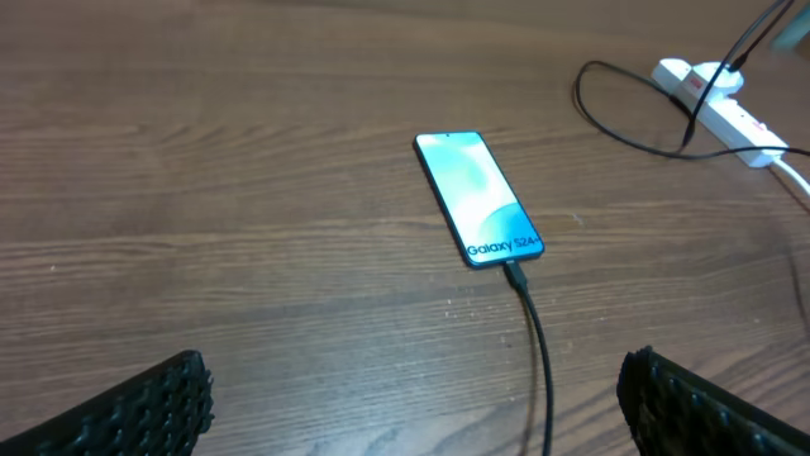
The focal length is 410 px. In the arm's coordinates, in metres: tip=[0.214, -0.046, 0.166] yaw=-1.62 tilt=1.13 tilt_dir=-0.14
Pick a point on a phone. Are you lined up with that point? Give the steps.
Phone: at (496, 234)
Where the gripper would land if lowered vertically: below the image
Offset right in the image ~ 0.115 m
Offset up in the image ~ 0.184 m
Image right, in the arm's axes = (cos(yaw), sin(yaw)) = (cos(-1.62), sin(-1.62)) = (-0.049, -0.999)
Image up, in the arm's axes = (-sin(yaw), cos(yaw)) = (0.999, -0.049)
Move = offset right * image right + offset up * image up = 0.115 * (-0.049, -0.999) + 0.184 * (0.999, -0.049) = (0.178, -0.124) m
Goal = tip + move = (0.214, -0.046) + (0.178, -0.124) = (0.392, -0.170) m
Length of the move = sqrt(0.178**2 + (-0.124)**2) = 0.217 m
Lined up (within 0.02 m)? 0.217 >= 0.02, so no
